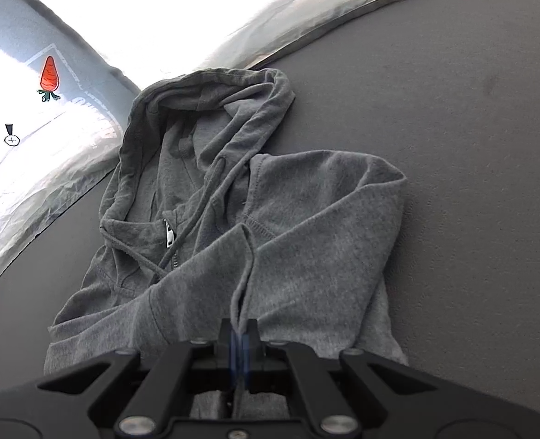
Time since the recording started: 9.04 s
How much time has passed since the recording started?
9.04 seconds

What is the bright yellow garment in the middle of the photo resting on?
The garment is grey, not yellow, and it rests on a dark grey surface.

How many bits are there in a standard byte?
Eight bits

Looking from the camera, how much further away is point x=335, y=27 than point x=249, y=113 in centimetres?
approx. 4.9 cm

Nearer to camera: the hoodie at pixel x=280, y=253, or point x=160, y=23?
the hoodie at pixel x=280, y=253

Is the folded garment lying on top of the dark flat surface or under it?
On

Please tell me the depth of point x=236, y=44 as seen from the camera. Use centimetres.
approx. 38.0 cm

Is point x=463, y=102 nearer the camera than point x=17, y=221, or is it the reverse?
point x=463, y=102

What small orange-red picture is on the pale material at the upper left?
A carrot

